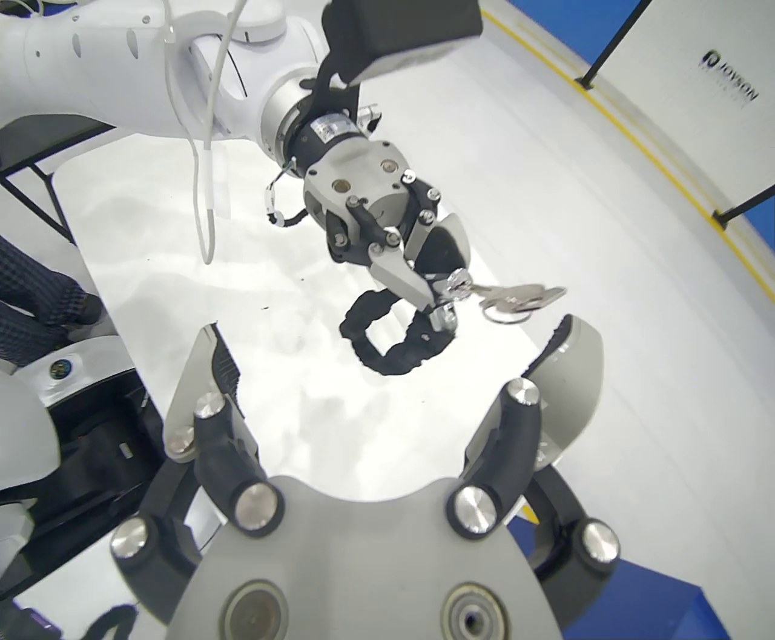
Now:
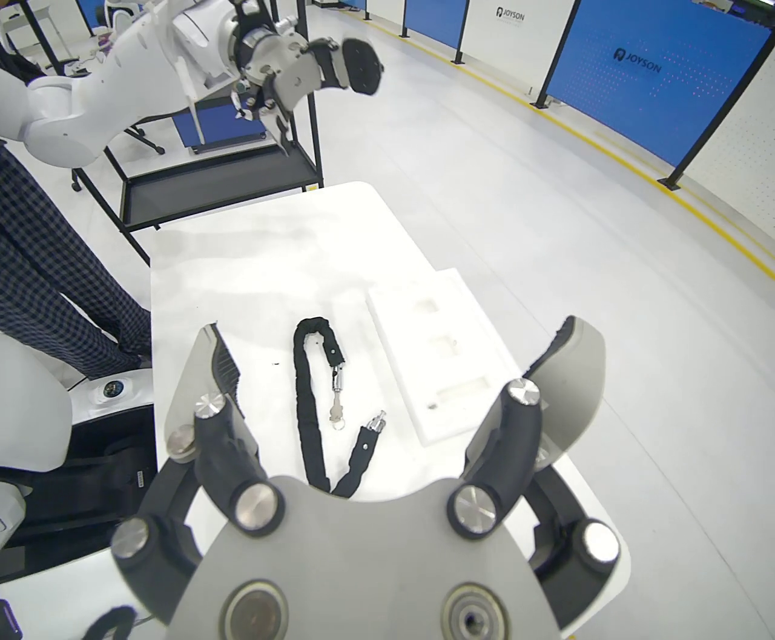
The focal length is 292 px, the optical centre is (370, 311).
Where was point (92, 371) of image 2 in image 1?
[18, 355]
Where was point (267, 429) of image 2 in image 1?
[277, 374]
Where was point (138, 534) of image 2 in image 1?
on the gripper
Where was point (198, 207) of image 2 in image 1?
[89, 133]
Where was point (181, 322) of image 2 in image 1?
[135, 281]
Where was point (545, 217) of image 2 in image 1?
[478, 125]
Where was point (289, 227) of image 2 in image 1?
[230, 151]
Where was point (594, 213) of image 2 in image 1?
[522, 119]
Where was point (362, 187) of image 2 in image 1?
hidden
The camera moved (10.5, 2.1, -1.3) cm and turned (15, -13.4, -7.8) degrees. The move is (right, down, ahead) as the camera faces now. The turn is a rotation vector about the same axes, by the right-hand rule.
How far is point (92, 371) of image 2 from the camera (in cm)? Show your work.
Match in image 1: (18, 355)
Lens distortion: too large to triangulate
Depth by eye ≈ 90.2 cm
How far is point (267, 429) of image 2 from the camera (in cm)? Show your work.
Match in image 1: (277, 374)
Lens distortion: small
With the camera's turn undone = (277, 374) rotated by (-15, 13.4, 7.8) degrees = (330, 446)
Disparity in x = 330 - 267 = 63 px
Pixels from centre = 330 - 370 = -40 px
Depth = (focal length * move right - pixels from centre * move ahead) / disparity = (292 * 10.5 - (-40) * (-1.3)) / 63 = (3066 - 52) / 63 = 3014 / 63 = 47.8 cm
